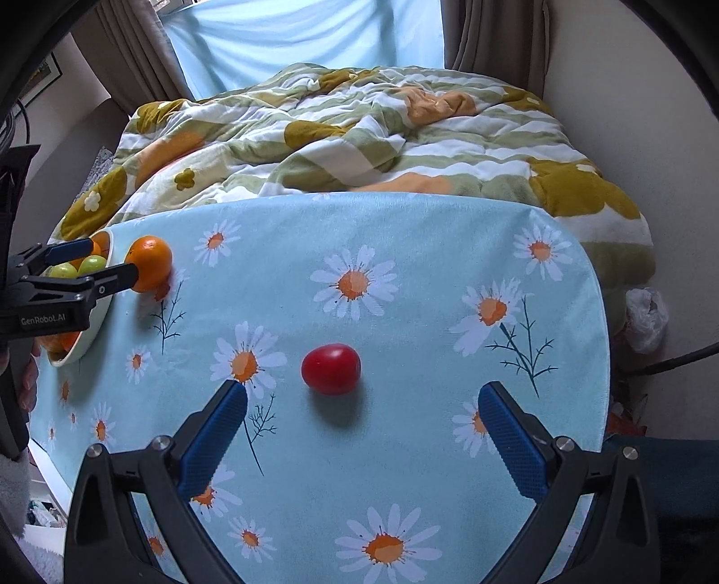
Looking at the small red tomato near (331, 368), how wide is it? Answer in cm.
Around 3.6 centimeters

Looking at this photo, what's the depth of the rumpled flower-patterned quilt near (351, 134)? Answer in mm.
Around 452 millimeters

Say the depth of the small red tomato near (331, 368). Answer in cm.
Around 14.8 centimeters

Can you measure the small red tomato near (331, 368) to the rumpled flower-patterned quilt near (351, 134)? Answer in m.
Around 0.472 meters

